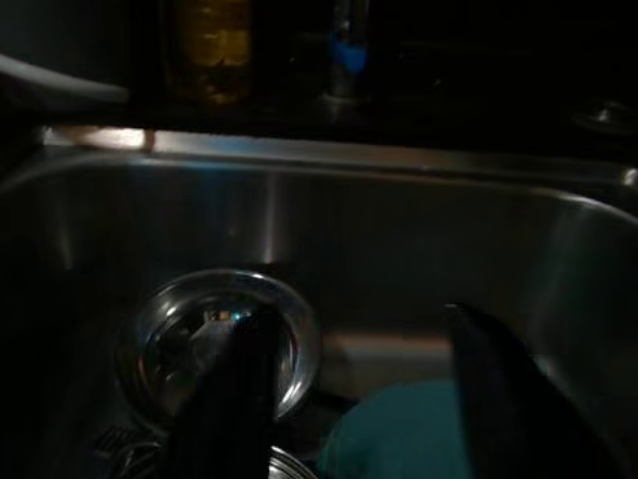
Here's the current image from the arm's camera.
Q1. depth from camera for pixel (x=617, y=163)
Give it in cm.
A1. Around 44.2 centimetres

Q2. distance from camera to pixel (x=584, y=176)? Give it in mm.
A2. Around 441 millimetres

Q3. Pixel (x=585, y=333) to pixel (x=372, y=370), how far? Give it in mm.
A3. Around 184 millimetres

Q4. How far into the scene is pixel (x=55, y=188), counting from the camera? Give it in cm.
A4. Around 40.2 centimetres

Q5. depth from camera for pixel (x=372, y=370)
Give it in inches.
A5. Around 18.9 inches

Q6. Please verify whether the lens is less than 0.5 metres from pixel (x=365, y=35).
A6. Yes

